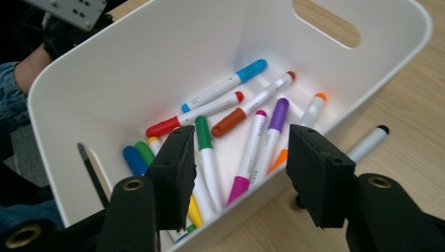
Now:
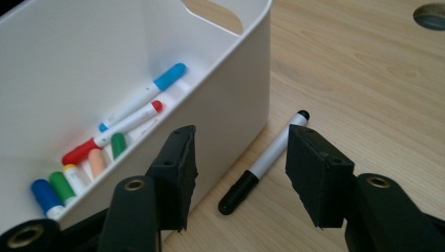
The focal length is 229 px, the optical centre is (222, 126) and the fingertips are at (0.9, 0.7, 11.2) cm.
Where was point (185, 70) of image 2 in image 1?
[266, 67]
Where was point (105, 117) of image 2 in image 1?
[188, 99]
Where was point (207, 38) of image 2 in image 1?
[304, 42]
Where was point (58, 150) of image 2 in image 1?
[144, 122]
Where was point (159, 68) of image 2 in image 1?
[241, 61]
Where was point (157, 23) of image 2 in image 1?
[256, 20]
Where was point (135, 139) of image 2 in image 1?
[215, 123]
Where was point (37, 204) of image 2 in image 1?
[128, 167]
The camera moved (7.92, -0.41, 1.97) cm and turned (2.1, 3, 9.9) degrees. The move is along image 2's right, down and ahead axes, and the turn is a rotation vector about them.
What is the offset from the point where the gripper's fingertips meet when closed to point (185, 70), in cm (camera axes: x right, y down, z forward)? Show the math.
In image 1: (266, 67)
Lens distortion: small
Corrected for the turn = (266, 67) rotated by (-2.1, -3, -9.9) degrees = (244, 71)
Shift in x = 244 - 185 = 59 px
Pixels from centre = 244 - 222 = 22 px
Depth = (focal length * move right - pixels from centre * move ahead) / shift = (229 * 7.92 - 22 * 1.97) / 59 = (1813.68 - 43.34) / 59 = 1770.34 / 59 = 30.0 cm
Right of the camera = (x - centre x) * depth / focal length = (185 - 222) * 30.0 / 229 = -4.8 cm
Down from the camera = (y - centre y) * depth / focal length = (70 - 126) * 30.0 / 229 = -7.3 cm
Offset = (right, down, depth) - fingertips = (-4.8, -7.3, 30.0) - (0.9, 0.7, 11.2) = (-5.7, -8.0, 18.8) cm
If I closed now, would that point be between the fingertips? no
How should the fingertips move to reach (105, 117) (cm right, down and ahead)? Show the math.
In image 1: (188, 99)
Lens distortion: small
Corrected for the turn = (188, 99) rotated by (-2.1, -3, -9.9) degrees = (172, 115)
Shift in x = 172 - 105 = 67 px
Pixels from centre = 172 - 222 = -50 px
Depth = (focal length * move right - pixels from centre * move ahead) / shift = (229 * 7.92 - (-50) * 1.97) / 67 = (1813.68 - (-98.5)) / 67 = 1912.18 / 67 = 28.5 cm
Right of the camera = (x - centre x) * depth / focal length = (105 - 222) * 28.5 / 229 = -14.6 cm
Down from the camera = (y - centre y) * depth / focal length = (117 - 126) * 28.5 / 229 = -1.1 cm
Offset = (right, down, depth) - fingertips = (-14.6, -1.1, 28.5) - (0.9, 0.7, 11.2) = (-15.5, -1.8, 17.3) cm
If I closed now, would that point be between the fingertips? no
